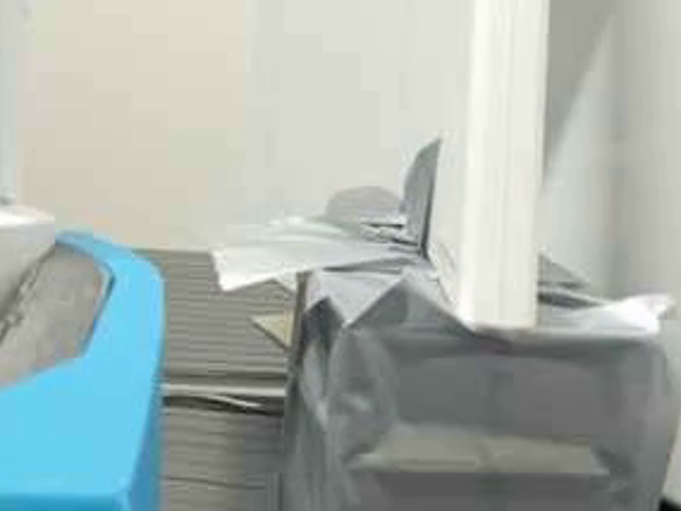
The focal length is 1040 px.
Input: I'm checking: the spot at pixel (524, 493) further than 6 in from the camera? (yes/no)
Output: yes
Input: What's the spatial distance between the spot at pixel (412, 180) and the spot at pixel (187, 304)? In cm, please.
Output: about 34.8 cm
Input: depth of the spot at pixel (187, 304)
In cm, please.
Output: about 67.6 cm
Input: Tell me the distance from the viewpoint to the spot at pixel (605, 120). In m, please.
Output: about 0.364 m
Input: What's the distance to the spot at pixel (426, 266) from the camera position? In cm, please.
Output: about 33.0 cm
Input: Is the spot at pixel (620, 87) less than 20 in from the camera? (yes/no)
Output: yes
